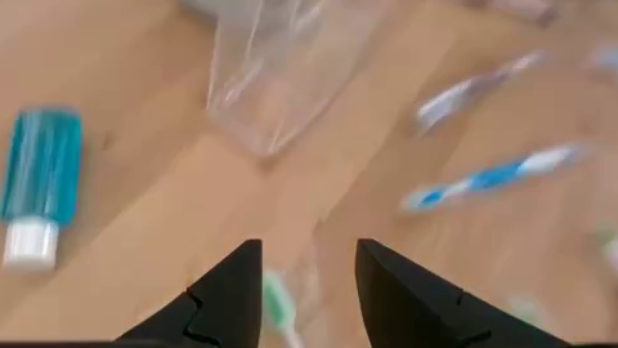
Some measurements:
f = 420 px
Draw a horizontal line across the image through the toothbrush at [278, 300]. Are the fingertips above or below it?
In the image, the fingertips are above the toothbrush at [278, 300].
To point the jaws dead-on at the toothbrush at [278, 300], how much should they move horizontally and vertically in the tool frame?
To aim the arm at the toothbrush at [278, 300], jog it 0.5 cm to the left and 8.4 cm down.
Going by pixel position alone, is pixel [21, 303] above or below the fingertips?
In the photo, pixel [21, 303] is below the fingertips.
